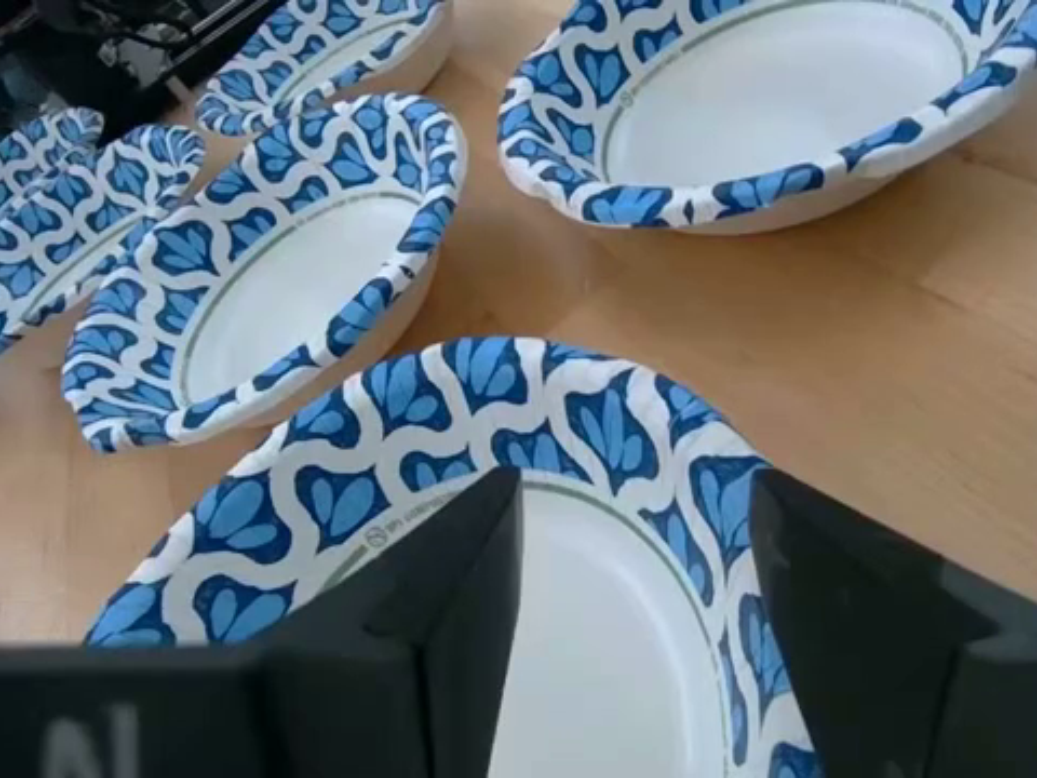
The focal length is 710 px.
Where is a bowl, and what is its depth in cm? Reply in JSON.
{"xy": [705, 115], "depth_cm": 27.5}
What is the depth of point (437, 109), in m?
0.274
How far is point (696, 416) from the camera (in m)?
0.140
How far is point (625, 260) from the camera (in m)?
0.247
